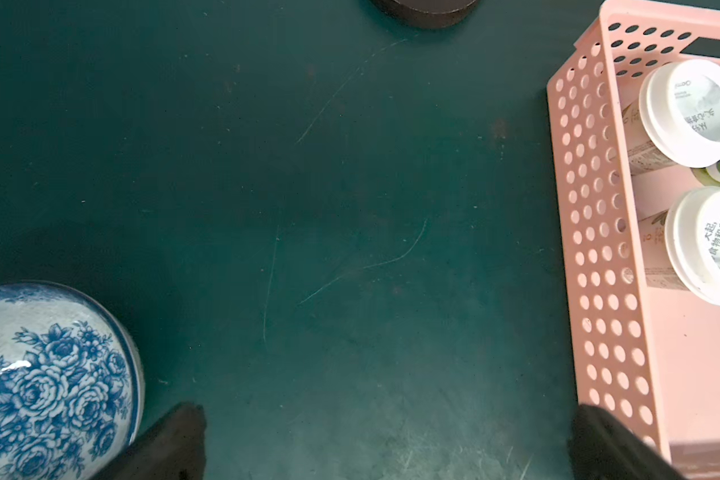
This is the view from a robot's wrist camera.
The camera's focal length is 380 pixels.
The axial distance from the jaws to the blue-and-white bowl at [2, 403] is 8.0 cm.
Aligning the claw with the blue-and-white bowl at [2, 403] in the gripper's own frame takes 21.3 cm left and 9.5 cm down.
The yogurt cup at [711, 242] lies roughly 25.9 cm from the fingertips.
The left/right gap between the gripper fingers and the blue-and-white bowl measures 21.3 cm left.
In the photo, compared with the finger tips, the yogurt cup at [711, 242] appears higher.
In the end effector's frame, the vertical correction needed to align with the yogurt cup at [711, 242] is 4.0 cm down.
